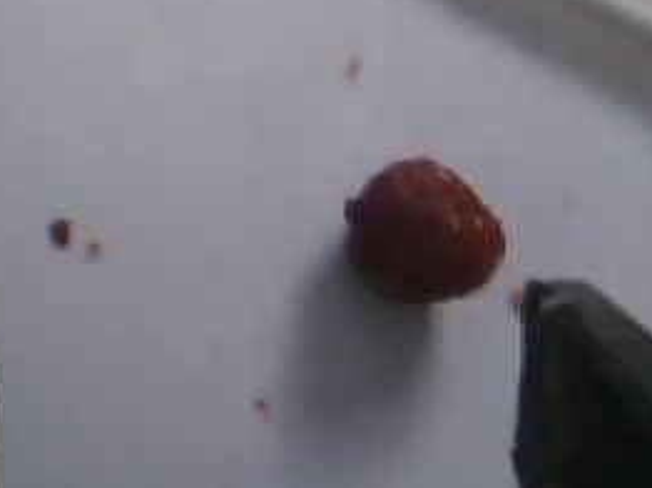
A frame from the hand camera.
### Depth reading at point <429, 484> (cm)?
23

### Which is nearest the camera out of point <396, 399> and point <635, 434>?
point <635, 434>

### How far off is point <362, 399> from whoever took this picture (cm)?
23

